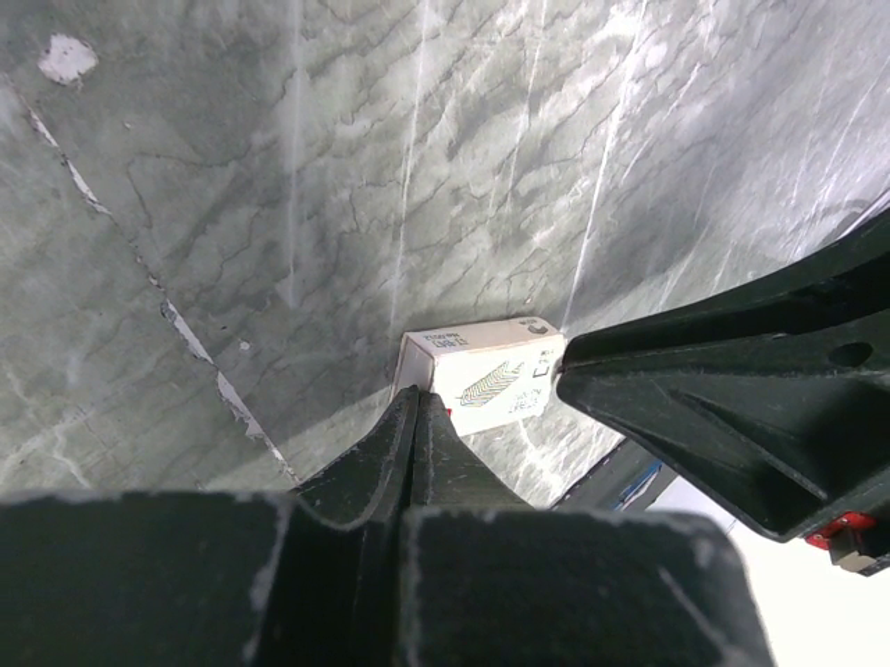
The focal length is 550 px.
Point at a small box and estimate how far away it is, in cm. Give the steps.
Pixel: (490, 368)
Edge pixels: (473, 324), (487, 428)
Apparent size = sqrt((487 - 473)**2 + (428 - 324)**2) = 105 px
Actual size ~ 3.3 cm
Depth = focal length * actual size / apparent size = 550 * 3.3 / 105 = 17.3 cm
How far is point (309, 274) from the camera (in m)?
0.12
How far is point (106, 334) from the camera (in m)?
0.10
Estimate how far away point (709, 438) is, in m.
0.16
